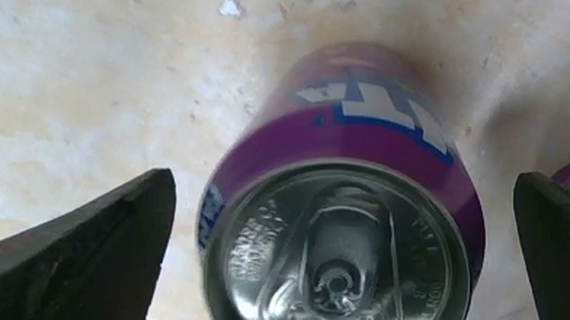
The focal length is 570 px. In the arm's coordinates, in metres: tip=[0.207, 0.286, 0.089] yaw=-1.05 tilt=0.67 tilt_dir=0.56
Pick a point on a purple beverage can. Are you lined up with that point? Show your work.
Purple beverage can: at (339, 246)
Where the gripper would land if it went straight down: (346, 182)
Offset right in the picture: about 0.001 m
Offset up in the picture: about 0.002 m
Picture right, in the arm's axes = (cos(yaw), sin(yaw)) = (cos(-1.05), sin(-1.05)) = (0.498, -0.867)
Picture up, in the arm's axes = (-sin(yaw), cos(yaw)) = (0.867, 0.498)
Move = offset right * picture right + offset up * picture up = 0.001 * (0.498, -0.867) + 0.002 * (0.867, 0.498) = (0.002, 0.000) m
Target = tip + move = (0.207, 0.286) + (0.002, 0.000) = (0.209, 0.286) m
Distance to move = sqrt(0.002^2 + 0.000^2) = 0.002 m
Lined up (within 0.02 m)? 0.002 < 0.02, so yes
